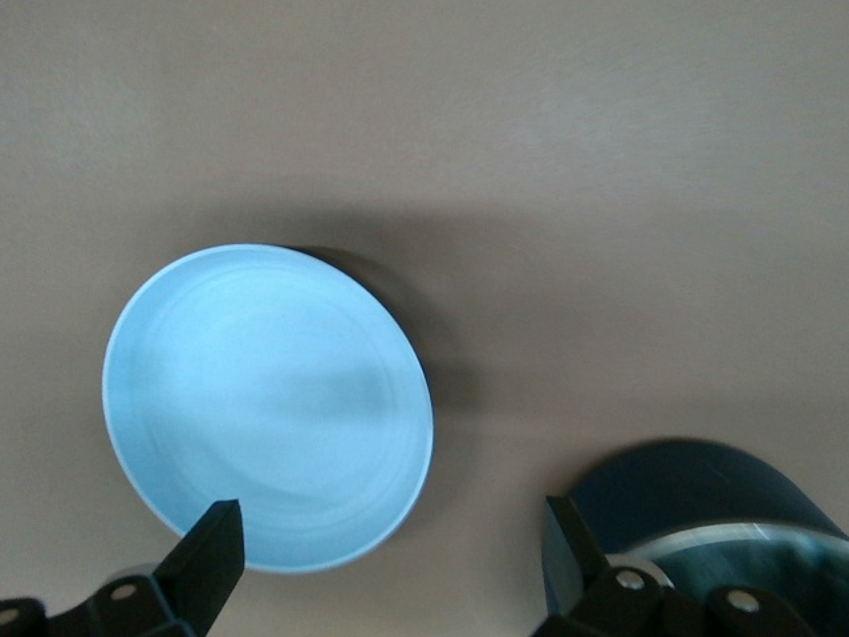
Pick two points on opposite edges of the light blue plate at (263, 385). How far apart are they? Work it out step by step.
Actual span ≈ 19.8 cm
Opposite edges: (113, 332), (424, 479)
Span in pixels = √((424 - 113)² + (479 - 332)²) = 344 px
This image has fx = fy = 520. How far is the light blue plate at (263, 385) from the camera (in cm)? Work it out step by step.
Depth = focal length × actual span / span in pixels = 520 × 19.8 / 344 = 29.9 cm
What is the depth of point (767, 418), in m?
0.282
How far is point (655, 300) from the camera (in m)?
0.275
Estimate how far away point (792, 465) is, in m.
0.287
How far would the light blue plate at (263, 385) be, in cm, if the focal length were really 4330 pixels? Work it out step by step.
Depth = focal length × actual span / span in pixels = 4330 × 19.8 / 344 = 249.2 cm
